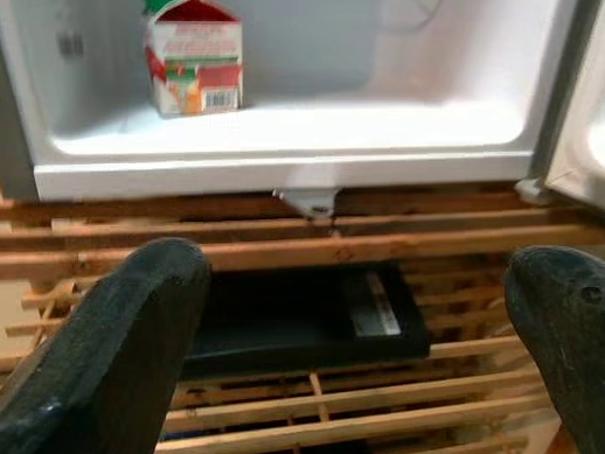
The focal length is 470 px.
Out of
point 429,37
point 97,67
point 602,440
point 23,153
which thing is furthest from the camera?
point 429,37

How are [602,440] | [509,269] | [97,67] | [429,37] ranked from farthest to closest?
[429,37], [97,67], [509,269], [602,440]

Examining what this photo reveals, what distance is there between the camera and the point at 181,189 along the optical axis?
0.329 m

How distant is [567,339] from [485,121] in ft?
1.147

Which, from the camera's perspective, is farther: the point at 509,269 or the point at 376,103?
the point at 376,103

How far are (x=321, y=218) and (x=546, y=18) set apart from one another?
0.715 ft

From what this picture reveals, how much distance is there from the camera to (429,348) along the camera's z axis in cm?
44.9

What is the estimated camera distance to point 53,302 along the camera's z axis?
54.7 cm

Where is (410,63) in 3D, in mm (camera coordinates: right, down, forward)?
(117, -177, 502)

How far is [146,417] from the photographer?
73mm

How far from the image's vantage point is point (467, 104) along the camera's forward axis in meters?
0.425

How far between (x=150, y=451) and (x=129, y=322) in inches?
0.98

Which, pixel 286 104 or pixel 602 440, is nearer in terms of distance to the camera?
pixel 602 440

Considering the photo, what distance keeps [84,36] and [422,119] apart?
0.284 metres

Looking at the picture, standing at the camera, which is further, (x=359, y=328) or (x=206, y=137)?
(x=359, y=328)

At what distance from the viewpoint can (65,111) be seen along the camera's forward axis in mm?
330

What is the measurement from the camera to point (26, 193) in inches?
12.42

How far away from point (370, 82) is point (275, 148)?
218mm

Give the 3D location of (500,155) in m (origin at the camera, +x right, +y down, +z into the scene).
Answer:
(0.154, -0.056, 0.361)

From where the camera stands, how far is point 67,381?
58mm

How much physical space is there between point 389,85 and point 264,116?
0.175 meters

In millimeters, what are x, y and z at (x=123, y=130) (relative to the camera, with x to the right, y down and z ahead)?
(-134, -73, 356)

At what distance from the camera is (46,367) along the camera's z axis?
60mm
